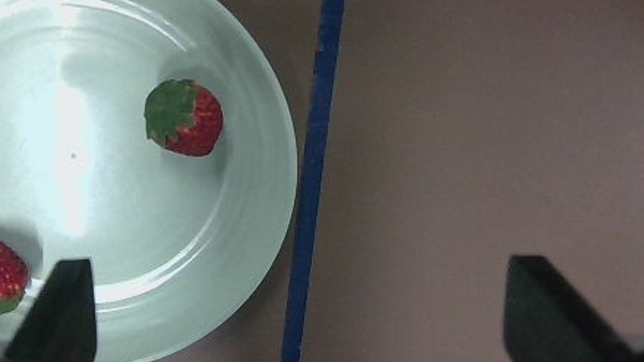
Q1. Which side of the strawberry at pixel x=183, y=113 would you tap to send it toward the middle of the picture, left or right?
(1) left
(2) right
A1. 1

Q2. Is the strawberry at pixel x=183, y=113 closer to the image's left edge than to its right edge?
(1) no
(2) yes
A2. 2

